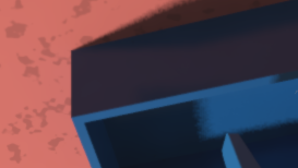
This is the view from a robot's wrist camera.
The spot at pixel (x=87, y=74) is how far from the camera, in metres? 0.162 metres
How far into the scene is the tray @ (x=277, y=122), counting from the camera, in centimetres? 20.8 centimetres
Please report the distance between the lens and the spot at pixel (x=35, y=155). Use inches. 8.2 inches
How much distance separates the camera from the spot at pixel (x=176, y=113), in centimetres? 19.8 centimetres
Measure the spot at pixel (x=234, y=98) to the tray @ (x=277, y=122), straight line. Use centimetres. 2.5 centimetres
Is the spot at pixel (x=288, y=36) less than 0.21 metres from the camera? yes
